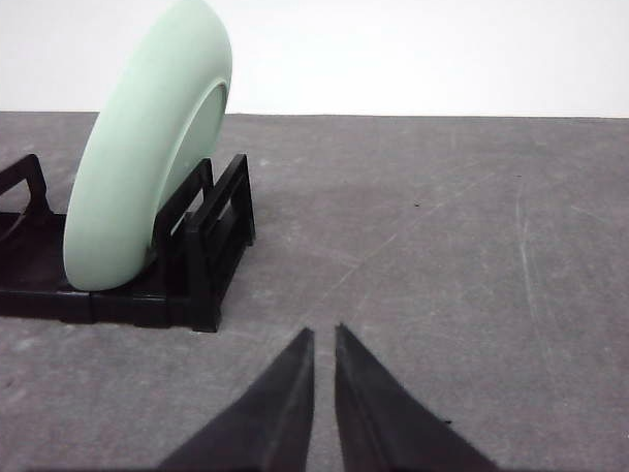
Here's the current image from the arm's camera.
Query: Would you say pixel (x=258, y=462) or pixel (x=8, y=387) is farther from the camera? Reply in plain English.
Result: Seen from the camera, of pixel (x=258, y=462) and pixel (x=8, y=387) the further one is pixel (x=8, y=387).
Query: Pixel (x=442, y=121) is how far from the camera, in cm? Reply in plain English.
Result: The depth at pixel (x=442, y=121) is 66.3 cm.
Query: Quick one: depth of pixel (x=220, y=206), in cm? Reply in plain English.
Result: The z-distance from the camera to pixel (x=220, y=206) is 30.9 cm.
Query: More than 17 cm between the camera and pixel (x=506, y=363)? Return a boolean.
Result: True
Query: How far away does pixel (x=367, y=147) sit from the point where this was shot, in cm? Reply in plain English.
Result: In this image, the depth of pixel (x=367, y=147) is roughly 58.4 cm.
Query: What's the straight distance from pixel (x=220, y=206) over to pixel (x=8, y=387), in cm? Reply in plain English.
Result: The direct distance between pixel (x=220, y=206) and pixel (x=8, y=387) works out to 16.0 cm.
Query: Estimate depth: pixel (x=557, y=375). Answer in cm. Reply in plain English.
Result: From the lens, pixel (x=557, y=375) is about 27.1 cm away.
